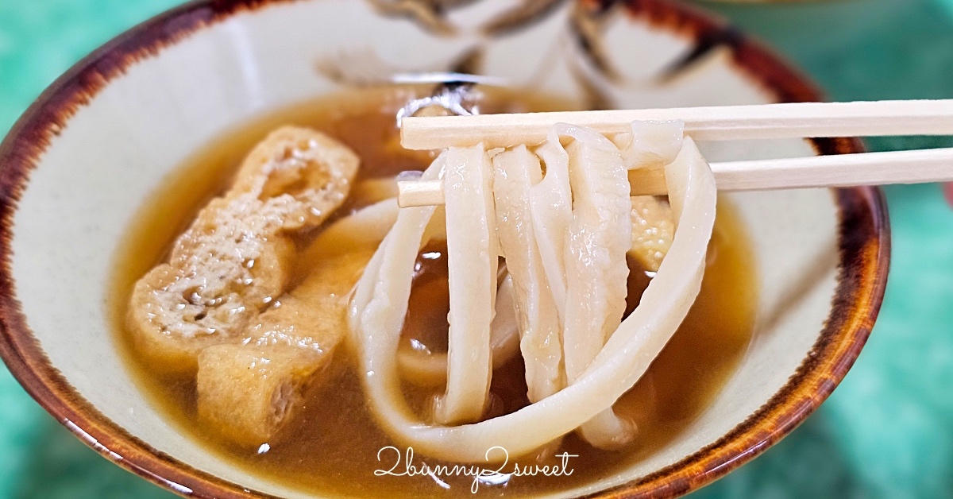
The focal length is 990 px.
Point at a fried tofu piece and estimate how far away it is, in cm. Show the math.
Location: (239, 247)
Opposite edges: (148, 356), (330, 138)
Apparent span = √((330 - 148)² + (356 - 138)²) = 284 px
Real span ≈ 5.8 cm
Depth = focal length × real span / apparent span = 990 × 5.8 / 284 = 20.2 cm
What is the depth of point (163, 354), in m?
0.182
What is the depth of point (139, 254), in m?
0.207
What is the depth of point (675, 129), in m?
0.165
